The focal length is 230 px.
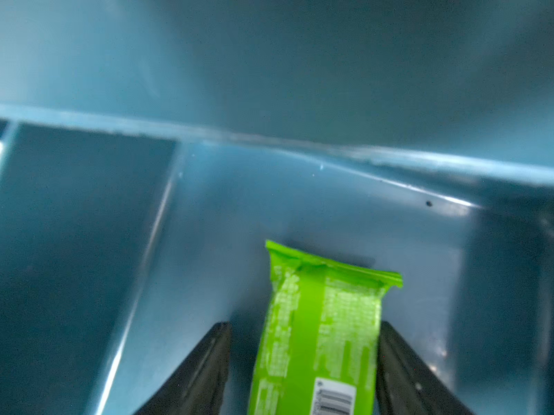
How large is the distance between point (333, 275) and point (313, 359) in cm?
2.7

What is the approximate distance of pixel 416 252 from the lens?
0.331 ft

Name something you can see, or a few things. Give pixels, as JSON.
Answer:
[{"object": "open teal drawer", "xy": [68, 233]}]

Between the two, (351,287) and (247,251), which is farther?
(247,251)

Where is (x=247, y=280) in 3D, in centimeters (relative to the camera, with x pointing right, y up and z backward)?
(-1.3, -3.0, -10.5)

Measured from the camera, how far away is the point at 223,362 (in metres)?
0.094

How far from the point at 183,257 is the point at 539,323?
0.159 m

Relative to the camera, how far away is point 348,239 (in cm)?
10.5

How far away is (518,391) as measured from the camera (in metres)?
0.089

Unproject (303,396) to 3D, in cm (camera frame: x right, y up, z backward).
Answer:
(0.9, -5.8, -7.6)

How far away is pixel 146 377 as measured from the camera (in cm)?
10.1

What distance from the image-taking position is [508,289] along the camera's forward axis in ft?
0.314

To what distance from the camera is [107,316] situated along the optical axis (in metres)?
0.097

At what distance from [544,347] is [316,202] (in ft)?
0.369

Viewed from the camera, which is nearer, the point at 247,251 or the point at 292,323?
the point at 292,323

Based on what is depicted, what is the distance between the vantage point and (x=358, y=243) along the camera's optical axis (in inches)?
4.08

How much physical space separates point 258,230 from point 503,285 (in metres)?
0.113

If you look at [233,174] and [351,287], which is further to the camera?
[233,174]
